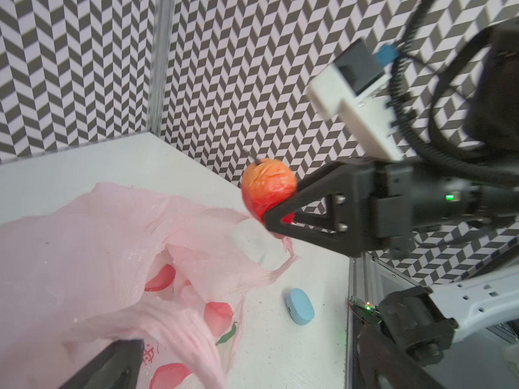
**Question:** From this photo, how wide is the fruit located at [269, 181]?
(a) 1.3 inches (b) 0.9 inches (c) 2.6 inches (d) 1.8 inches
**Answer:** (d) 1.8 inches

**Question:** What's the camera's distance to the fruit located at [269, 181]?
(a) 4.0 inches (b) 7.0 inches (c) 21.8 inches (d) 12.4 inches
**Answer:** (b) 7.0 inches

